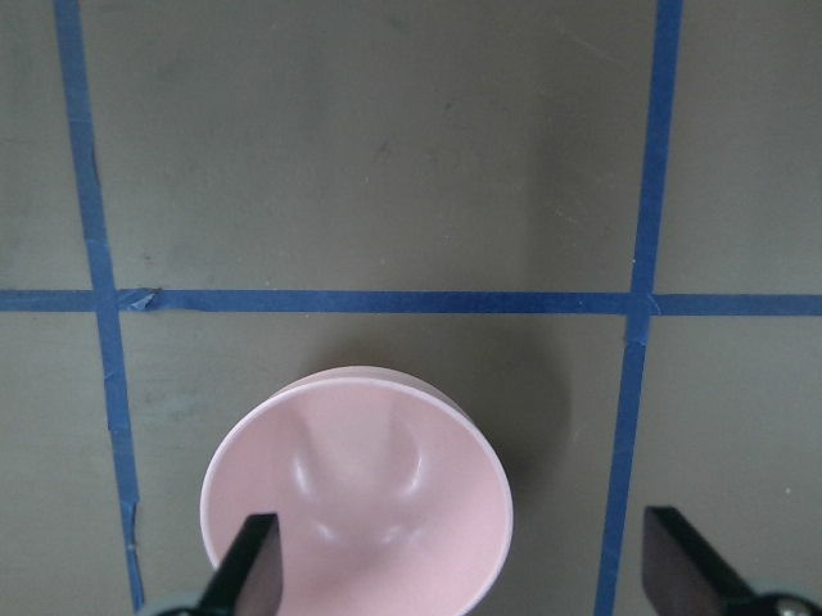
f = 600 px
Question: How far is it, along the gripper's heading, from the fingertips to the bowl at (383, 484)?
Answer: 0.113 meters

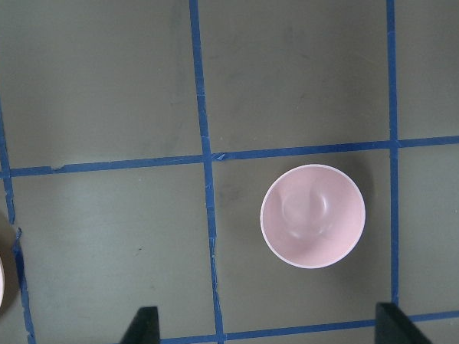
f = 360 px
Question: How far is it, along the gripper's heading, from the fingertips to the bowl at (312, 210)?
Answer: 0.286 meters

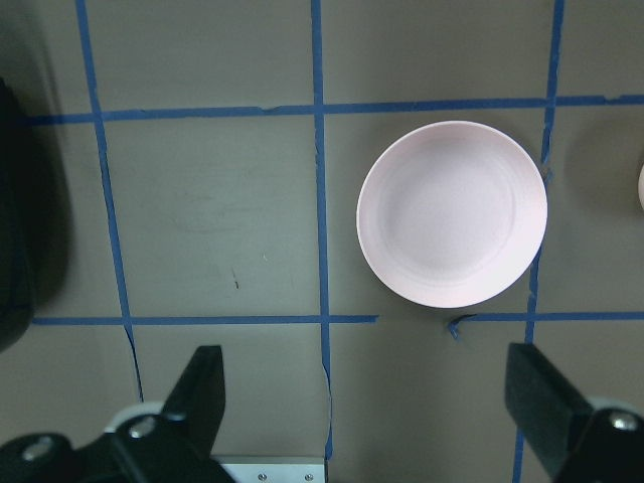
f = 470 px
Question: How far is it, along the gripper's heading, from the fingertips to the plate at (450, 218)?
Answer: 0.360 meters

